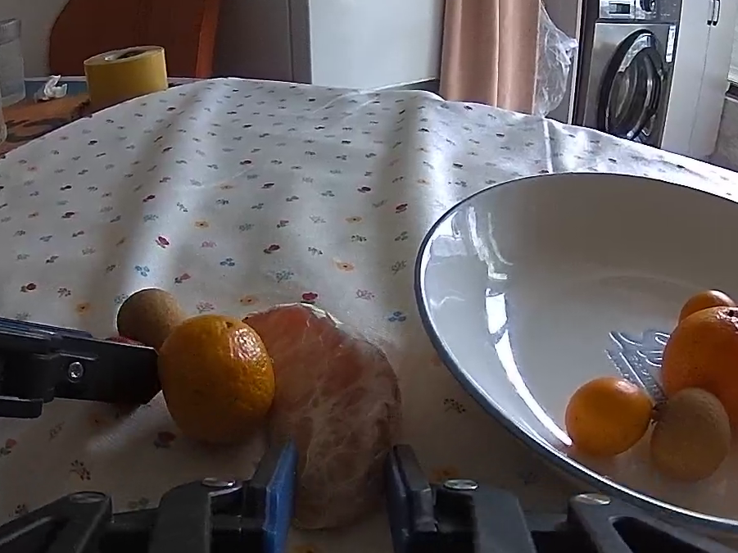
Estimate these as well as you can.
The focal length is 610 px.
To move the white bowl seen at (533, 270) away from the middle of the image, do I slide it left or right?
right

If someone looks at this photo as it is, which side, left or right, should they search for the white bowl seen at (533, 270)?
right

Which image half, right or left, should the arm drop a lid in so it is on the other side from the fruit seen at (215, 366)?
right

